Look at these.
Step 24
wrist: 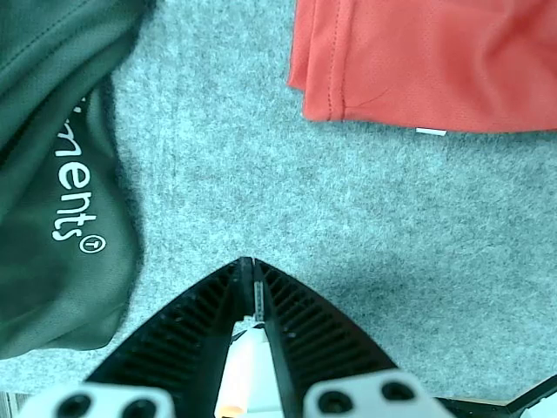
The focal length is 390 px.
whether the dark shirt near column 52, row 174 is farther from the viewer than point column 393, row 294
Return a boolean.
false

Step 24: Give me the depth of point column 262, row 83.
0.19 metres

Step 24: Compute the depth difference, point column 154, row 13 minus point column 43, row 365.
-0.09 metres

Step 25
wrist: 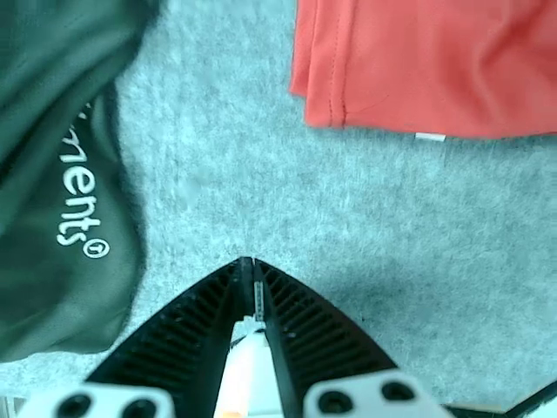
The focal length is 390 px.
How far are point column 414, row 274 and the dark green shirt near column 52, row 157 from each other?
0.20 metres

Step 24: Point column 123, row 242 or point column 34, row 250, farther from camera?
point column 123, row 242

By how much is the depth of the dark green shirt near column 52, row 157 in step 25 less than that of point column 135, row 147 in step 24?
0.03 metres

